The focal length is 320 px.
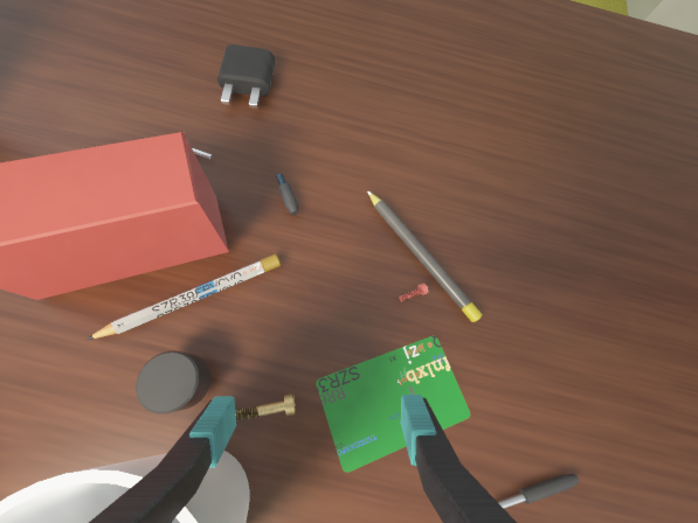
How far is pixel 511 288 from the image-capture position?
0.776 ft

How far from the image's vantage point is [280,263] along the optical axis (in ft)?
0.709

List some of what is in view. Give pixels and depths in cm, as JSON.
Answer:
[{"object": "pen", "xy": [426, 259], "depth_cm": 22.8}, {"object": "cylinder", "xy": [172, 382], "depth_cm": 16.7}, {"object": "card", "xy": [377, 395], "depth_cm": 19.9}, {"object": "plug", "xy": [541, 490], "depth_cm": 18.5}, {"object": "bolt", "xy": [269, 409], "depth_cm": 18.2}, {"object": "pencil", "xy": [187, 297], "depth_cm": 19.9}]

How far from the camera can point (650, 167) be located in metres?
0.297

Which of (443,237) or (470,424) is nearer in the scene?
(470,424)

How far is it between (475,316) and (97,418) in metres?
0.236

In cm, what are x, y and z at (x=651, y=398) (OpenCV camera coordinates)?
(20.6, 9.4, 21.9)

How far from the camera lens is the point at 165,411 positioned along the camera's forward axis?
16.2 centimetres

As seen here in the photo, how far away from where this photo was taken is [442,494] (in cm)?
7.6

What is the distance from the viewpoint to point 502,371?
21.4cm

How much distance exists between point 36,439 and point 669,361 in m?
0.405

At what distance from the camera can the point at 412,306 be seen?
0.731 ft

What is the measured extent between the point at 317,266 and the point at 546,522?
0.676 ft

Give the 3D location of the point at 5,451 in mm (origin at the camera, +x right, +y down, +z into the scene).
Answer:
(-184, 102, 168)

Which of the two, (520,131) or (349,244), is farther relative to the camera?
(520,131)

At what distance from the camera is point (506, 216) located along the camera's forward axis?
25.9 cm

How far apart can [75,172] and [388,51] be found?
281 mm
